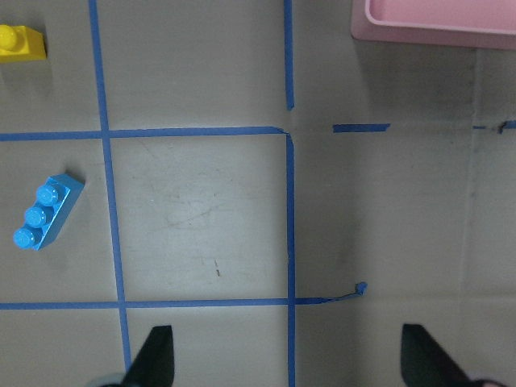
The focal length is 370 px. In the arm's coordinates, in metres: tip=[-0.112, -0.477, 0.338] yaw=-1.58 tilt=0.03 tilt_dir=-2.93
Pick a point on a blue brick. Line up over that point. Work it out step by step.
Blue brick: at (56, 197)
Where the gripper would land: (269, 200)
Offset right in the picture ≈ -0.258 m
Offset up in the picture ≈ 0.019 m
Picture right, in the arm's axes = (cos(yaw), sin(yaw)) = (cos(-1.58), sin(-1.58)) = (-0.009, -1.000)
Picture up, in the arm's axes = (-sin(yaw), cos(yaw)) = (1.000, -0.009)
Move = offset right × picture right + offset up × picture up = -0.258 × (-0.009, -1.000) + 0.019 × (1.000, -0.009) = (0.021, 0.258) m
Target = tip + move = (-0.112, -0.477) + (0.021, 0.258) = (-0.091, -0.219) m
Length of the move = √(0.021² + 0.258²) = 0.259 m
Lined up before moving (within 0.02 m)? 0.259 ≥ 0.02, so no
